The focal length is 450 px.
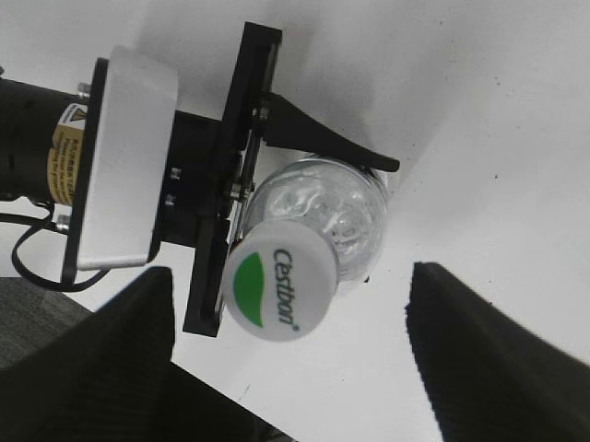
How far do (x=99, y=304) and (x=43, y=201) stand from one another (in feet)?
0.465

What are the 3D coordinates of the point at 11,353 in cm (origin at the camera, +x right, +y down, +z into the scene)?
(-85.0, 44.3, 135.4)

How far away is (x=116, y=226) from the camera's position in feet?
0.489

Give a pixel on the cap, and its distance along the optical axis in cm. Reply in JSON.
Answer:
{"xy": [275, 291], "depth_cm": 12.2}

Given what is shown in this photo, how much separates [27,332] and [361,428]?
51.99 inches

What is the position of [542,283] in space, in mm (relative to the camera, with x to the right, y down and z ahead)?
(151, 49, 280)

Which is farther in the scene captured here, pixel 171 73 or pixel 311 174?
pixel 311 174

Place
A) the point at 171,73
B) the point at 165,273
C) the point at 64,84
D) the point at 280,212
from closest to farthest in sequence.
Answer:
the point at 165,273, the point at 171,73, the point at 280,212, the point at 64,84

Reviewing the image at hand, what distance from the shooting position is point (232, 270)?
0.124 metres

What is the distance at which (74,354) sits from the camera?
0.254ft

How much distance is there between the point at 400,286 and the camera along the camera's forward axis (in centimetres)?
29.9

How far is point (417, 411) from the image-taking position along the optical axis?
0.314 m

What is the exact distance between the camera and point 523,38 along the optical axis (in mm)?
258

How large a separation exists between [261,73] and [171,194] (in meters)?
0.075

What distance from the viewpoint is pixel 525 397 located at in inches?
2.63

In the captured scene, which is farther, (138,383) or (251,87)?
(251,87)

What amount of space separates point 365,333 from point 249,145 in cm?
16.2

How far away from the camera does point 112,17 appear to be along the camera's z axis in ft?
0.988
